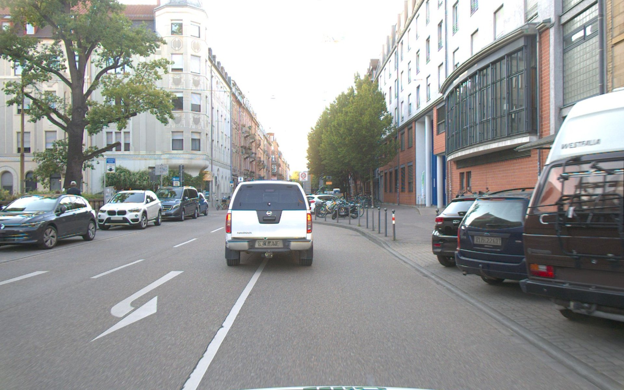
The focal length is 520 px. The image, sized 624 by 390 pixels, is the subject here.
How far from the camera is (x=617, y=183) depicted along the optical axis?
602 centimetres

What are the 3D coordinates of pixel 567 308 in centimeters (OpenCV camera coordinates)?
(268, 119, 562)

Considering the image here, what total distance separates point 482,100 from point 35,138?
4406 centimetres

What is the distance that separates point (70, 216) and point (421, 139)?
33786 millimetres

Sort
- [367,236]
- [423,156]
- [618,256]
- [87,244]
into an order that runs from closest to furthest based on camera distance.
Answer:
[618,256]
[87,244]
[367,236]
[423,156]

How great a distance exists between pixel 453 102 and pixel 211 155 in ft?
115

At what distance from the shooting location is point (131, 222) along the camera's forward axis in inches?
849

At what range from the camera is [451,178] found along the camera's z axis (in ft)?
109

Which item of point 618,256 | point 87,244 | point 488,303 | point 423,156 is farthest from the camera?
point 423,156

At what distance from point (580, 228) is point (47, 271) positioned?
380 inches

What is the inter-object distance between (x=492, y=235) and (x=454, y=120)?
22.4 metres

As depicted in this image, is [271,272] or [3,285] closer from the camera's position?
[3,285]

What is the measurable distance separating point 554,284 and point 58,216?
43.8 feet

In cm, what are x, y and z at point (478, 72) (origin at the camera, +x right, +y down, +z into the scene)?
(768, -539, 2499)

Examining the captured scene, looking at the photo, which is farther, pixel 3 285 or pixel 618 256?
pixel 3 285

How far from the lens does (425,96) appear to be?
133 feet

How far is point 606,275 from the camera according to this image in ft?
16.9

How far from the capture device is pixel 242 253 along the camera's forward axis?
1118 centimetres

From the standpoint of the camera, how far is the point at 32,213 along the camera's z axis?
14.3m

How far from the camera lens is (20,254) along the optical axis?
13.3 metres

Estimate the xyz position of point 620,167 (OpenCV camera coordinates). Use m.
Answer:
(3.10, -0.24, 5.35)

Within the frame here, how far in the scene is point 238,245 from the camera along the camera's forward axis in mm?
9996

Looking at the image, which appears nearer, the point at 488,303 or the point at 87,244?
the point at 488,303
